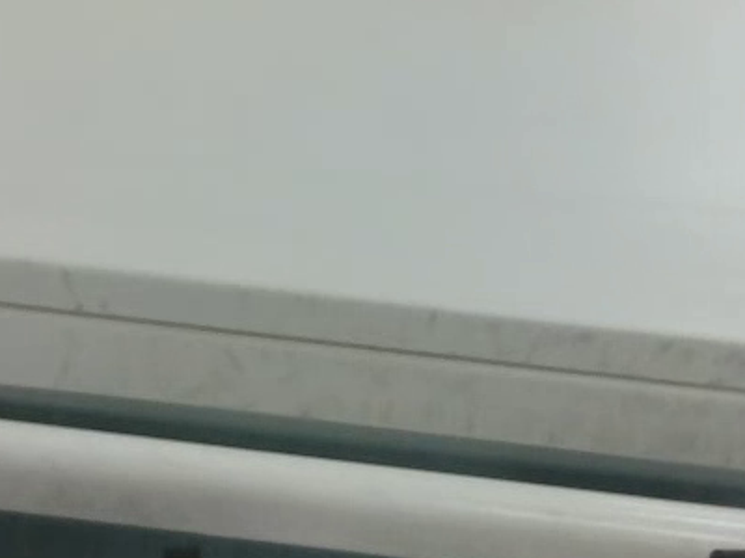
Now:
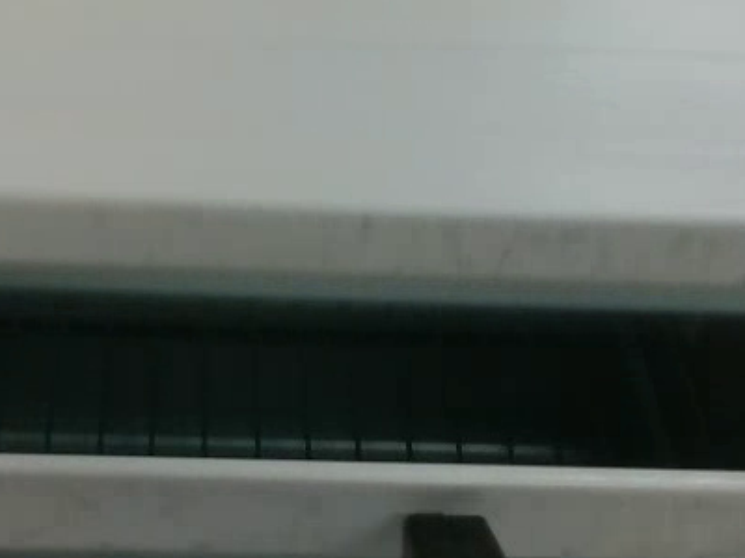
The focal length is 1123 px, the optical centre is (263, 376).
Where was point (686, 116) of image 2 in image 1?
[682, 251]
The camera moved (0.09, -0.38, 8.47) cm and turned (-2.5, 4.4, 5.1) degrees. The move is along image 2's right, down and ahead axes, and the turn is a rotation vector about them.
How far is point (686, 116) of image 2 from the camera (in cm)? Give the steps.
In image 1: (682, 251)
Lens distortion: small
Corrected for the turn = (682, 251) rotated by (2.5, -4.4, -5.1) degrees = (574, 172)
Shift in x = 574 - 686 = -112 px
Pixels from centre = 574 - 263 = 311 px
Depth = (focal length * move right - pixels from centre * move ahead) / shift = (1123 * 0.09 - 311 * 8.47) / (-112) = (101.07 - 2634.17) / (-112) = -2533.1 / (-112) = 22.6 cm
